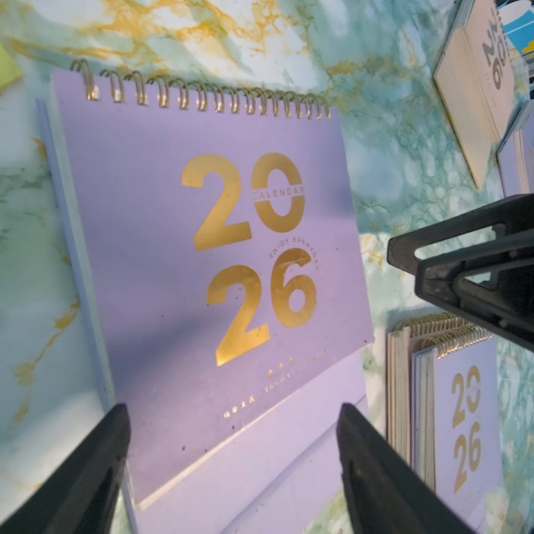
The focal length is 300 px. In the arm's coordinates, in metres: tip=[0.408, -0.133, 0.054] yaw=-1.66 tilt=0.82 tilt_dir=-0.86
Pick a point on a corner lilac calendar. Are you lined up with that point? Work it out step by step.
Corner lilac calendar: pixel (206, 197)
Where the gripper would land if lowered vertically: (182, 391)
Offset right in the image ~ 0.008 m
Offset up in the image ~ 0.075 m
Image right, in the arm's axes = (cos(yaw), sin(yaw)) = (cos(-1.66), sin(-1.66)) = (-0.089, -0.996)
Image up, in the arm's axes = (-sin(yaw), cos(yaw)) = (0.996, -0.089)
Move = offset right * image right + offset up * image up = 0.008 * (-0.089, -0.996) + 0.075 * (0.996, -0.089) = (0.074, -0.015) m
Goal = tip + move = (0.408, -0.133) + (0.074, -0.015) = (0.482, -0.148) m
Distance to move = sqrt(0.074**2 + (-0.015)**2) = 0.076 m
Lined up (within 0.02 m)? 0.076 >= 0.02, so no
